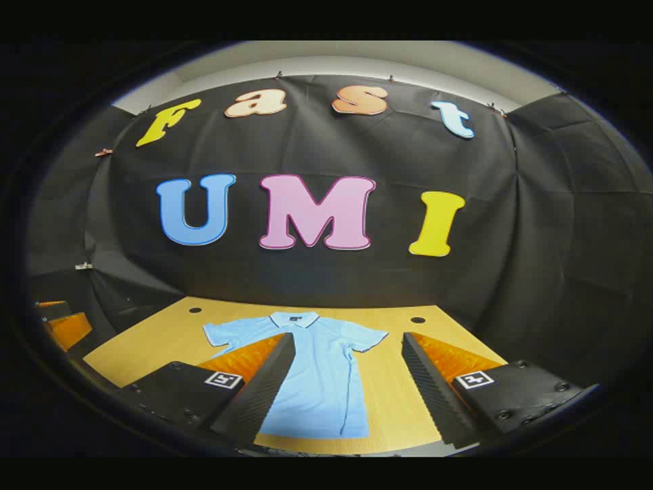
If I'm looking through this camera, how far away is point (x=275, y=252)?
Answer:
~0.714 metres
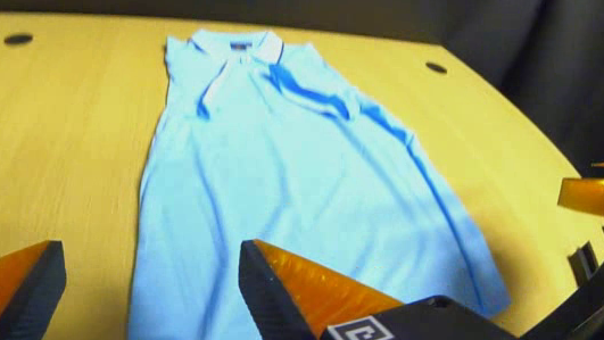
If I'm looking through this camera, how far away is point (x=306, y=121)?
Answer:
~0.461 metres
